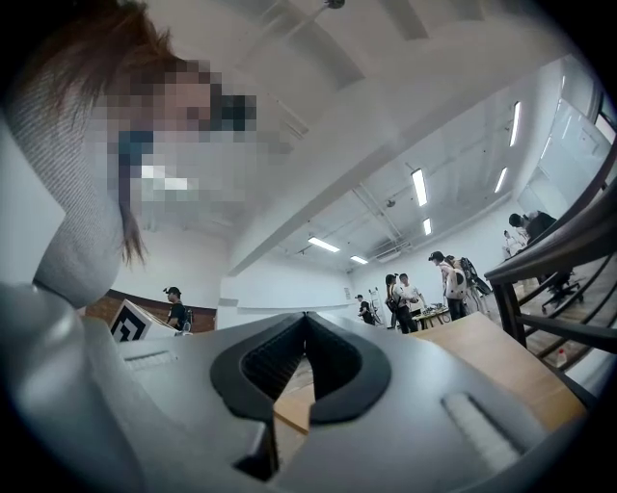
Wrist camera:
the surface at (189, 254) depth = 86.2 inches.
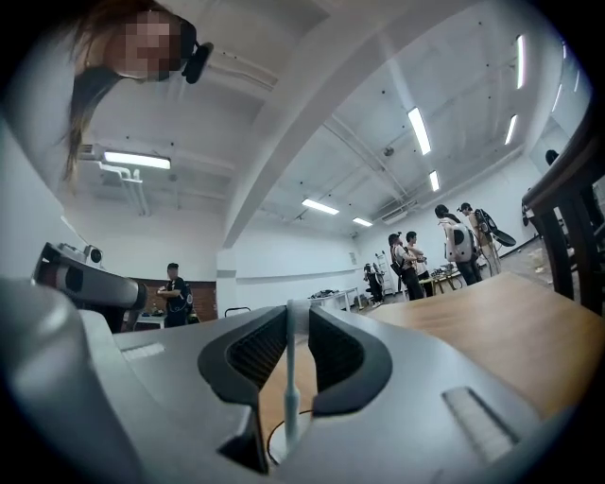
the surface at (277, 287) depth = 113.9 inches.
